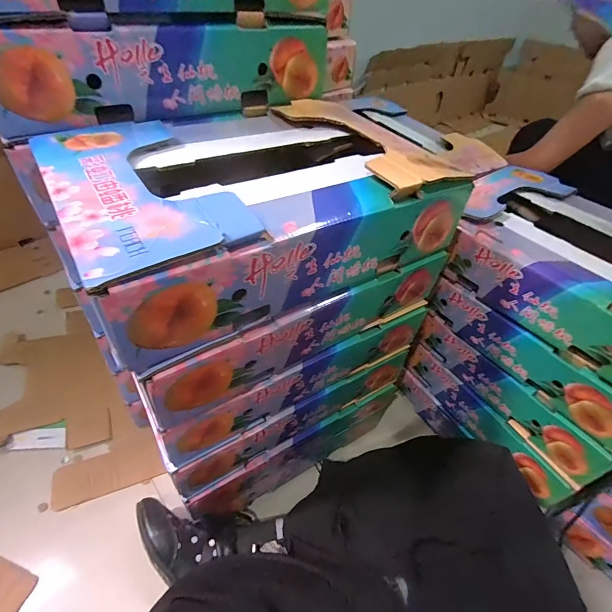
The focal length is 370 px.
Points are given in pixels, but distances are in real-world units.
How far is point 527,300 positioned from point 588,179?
23.38 inches

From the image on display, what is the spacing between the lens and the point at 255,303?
324mm

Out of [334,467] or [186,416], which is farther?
[334,467]

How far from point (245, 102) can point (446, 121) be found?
2306 millimetres

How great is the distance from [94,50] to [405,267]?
401mm

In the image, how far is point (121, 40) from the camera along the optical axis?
37.2cm

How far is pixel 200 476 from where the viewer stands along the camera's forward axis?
478 millimetres

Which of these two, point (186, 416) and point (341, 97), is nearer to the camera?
point (186, 416)

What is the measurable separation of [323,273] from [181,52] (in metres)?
0.297

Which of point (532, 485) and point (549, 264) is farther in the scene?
point (532, 485)

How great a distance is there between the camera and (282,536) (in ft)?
1.900

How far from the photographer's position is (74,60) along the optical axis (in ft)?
1.180

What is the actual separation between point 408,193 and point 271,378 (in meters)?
0.253

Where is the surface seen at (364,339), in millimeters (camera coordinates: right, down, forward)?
(81, 48, 509)

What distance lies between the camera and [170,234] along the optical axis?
26.8 cm

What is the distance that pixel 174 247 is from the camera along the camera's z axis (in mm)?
259

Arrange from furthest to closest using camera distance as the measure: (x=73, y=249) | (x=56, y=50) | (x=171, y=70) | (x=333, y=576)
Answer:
(x=333, y=576), (x=171, y=70), (x=56, y=50), (x=73, y=249)

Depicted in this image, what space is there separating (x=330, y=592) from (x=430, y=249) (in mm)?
489

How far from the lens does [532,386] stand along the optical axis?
575 mm

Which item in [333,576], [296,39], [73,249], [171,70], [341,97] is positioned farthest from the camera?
[341,97]

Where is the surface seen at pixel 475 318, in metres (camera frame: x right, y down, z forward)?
(0.274, 0.021, 0.595)

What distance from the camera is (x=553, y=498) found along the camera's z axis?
615 millimetres

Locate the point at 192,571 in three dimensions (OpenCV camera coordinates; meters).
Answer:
(-0.165, 0.387, 0.530)
